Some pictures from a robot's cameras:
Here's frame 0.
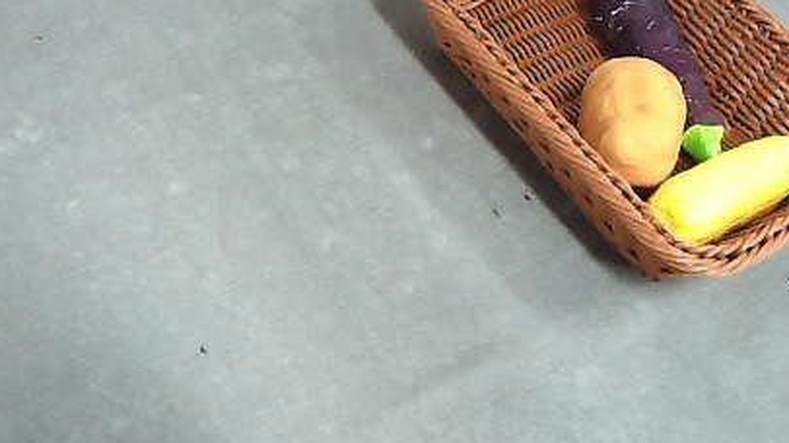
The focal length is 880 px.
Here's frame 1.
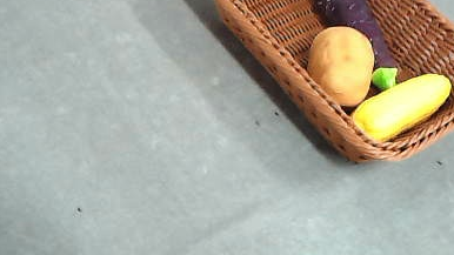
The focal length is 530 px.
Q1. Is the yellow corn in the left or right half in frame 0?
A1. right

